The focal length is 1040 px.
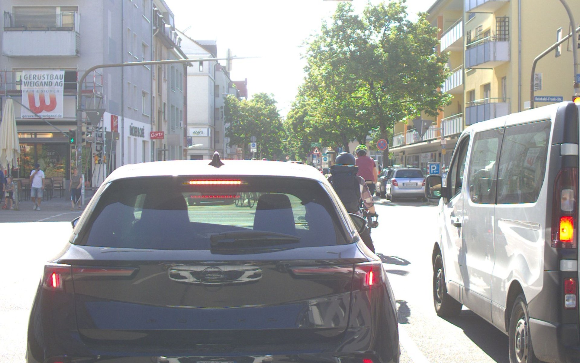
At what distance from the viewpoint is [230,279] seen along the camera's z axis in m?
4.53

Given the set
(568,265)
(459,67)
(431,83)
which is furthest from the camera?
(459,67)

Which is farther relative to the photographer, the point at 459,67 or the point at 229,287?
the point at 459,67

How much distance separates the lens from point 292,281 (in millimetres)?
4544

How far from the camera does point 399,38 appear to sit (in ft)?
176

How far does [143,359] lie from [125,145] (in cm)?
4748

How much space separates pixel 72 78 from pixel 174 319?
4107cm

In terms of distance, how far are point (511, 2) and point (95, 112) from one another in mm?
19808

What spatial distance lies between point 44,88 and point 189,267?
41401 mm

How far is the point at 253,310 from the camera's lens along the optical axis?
14.8ft

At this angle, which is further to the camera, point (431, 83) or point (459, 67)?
point (459, 67)

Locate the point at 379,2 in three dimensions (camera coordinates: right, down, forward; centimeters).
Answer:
(508, -964, 5741)

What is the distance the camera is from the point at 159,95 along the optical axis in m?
62.8

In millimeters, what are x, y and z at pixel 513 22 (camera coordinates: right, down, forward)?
(10895, -7454, 50024)

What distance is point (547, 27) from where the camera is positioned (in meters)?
46.8

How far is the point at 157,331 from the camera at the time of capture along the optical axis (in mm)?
4490

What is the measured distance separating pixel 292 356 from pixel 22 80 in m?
44.3

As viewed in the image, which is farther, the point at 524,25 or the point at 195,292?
the point at 524,25

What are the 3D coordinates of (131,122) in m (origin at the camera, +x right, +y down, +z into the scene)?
(-7.82, -2.73, 51.81)

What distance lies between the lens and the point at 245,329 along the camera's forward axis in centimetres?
450

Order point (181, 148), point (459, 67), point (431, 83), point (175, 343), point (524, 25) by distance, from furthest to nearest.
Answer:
point (181, 148) > point (459, 67) > point (431, 83) > point (524, 25) > point (175, 343)

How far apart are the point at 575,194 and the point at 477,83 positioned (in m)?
53.4

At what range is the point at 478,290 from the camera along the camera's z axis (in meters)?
8.64
